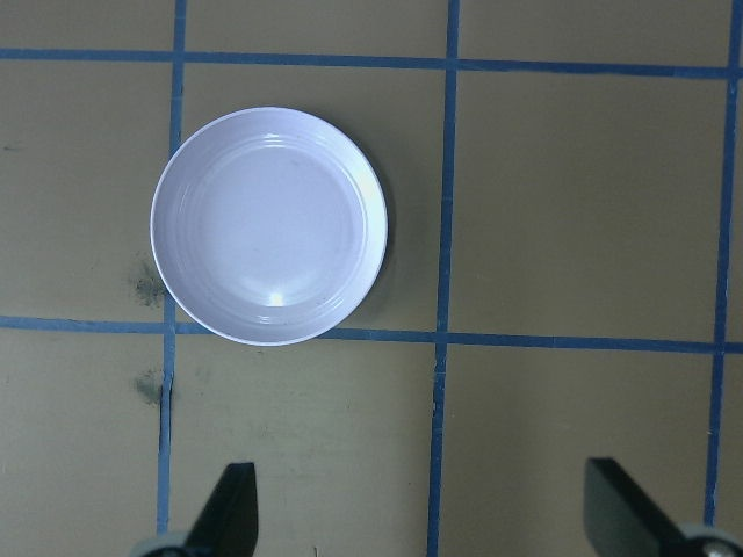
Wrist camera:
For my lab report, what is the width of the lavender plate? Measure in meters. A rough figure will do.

~0.20 metres

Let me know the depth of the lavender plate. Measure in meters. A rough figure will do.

~0.47 metres

